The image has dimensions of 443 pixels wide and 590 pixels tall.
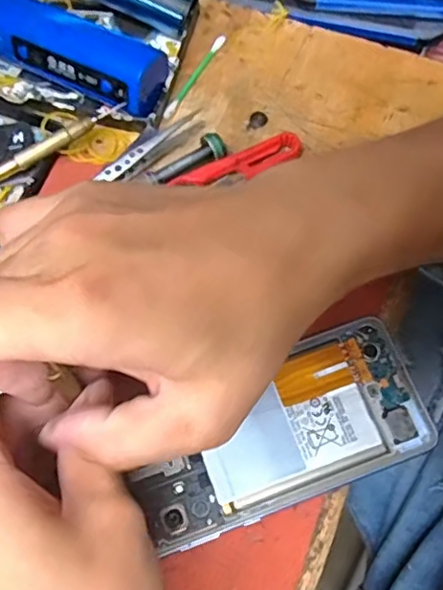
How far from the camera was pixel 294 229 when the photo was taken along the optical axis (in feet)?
0.67

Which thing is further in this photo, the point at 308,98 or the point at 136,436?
the point at 308,98

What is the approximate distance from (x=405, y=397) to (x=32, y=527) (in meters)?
0.18

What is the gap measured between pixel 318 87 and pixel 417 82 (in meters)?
0.06

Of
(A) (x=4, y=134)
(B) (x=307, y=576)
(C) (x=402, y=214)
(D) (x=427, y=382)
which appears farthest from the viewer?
(D) (x=427, y=382)

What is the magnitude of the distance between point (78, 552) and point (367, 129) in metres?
0.29

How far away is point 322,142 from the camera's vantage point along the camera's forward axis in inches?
14.19

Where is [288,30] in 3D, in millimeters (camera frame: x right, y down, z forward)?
(43, -171, 392)

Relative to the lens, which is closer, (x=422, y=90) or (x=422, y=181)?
(x=422, y=181)

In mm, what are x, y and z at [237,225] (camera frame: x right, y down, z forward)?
(6, -23, 201)

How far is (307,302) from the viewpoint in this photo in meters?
0.20

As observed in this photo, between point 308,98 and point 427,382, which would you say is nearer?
point 308,98

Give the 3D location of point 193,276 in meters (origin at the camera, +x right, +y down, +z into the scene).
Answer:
(-0.009, -0.006, 0.186)

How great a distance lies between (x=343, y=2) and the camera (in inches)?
15.73

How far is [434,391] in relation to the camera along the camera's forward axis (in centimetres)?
42.2

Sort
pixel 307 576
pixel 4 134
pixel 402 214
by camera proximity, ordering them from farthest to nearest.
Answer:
pixel 4 134 → pixel 307 576 → pixel 402 214

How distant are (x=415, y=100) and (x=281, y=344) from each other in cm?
23.9

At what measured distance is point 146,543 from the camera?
20.3 cm

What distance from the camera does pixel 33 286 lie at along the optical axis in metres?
0.17

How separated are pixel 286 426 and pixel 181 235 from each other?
5.06 inches

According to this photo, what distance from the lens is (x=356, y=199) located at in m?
0.22

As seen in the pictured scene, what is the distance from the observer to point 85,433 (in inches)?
7.97

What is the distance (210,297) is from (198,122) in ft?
0.69
